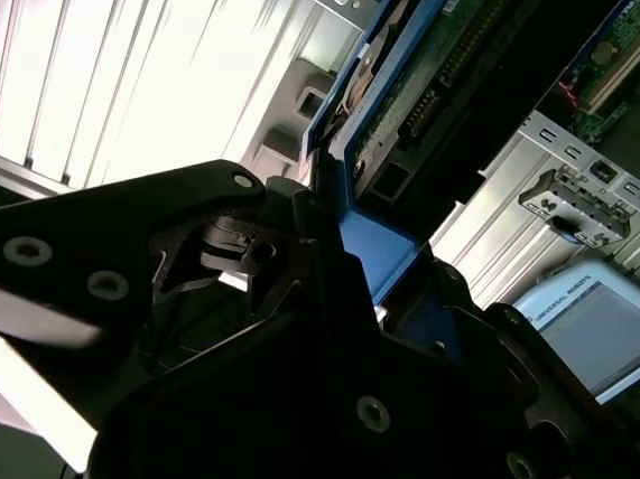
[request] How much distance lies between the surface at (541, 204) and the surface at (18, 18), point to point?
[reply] 48.8 centimeters
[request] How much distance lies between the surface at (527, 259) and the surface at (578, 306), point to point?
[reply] 8.2 centimeters
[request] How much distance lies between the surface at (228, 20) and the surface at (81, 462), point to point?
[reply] 40.9 centimeters
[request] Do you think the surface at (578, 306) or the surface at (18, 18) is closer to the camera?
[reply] The surface at (18, 18)
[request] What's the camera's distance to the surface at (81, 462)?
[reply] 6.6 centimeters
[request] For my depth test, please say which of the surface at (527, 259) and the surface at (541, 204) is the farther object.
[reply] The surface at (527, 259)
